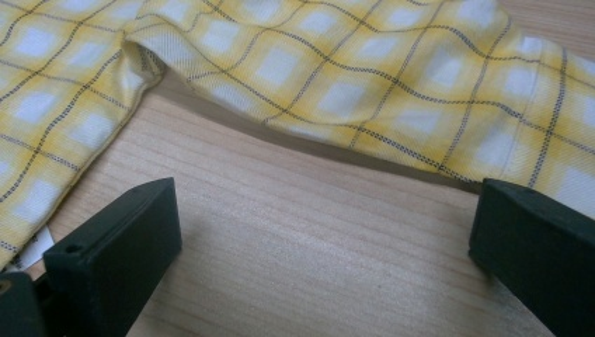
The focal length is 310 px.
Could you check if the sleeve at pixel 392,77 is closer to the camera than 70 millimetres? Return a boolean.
False
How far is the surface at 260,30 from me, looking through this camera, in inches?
5.0 inches.
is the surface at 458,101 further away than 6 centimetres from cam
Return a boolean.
True
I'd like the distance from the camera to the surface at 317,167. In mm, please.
108 millimetres.
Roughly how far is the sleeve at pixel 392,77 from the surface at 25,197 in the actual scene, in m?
0.136 metres.
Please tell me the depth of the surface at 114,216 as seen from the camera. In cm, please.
6.4 centimetres.
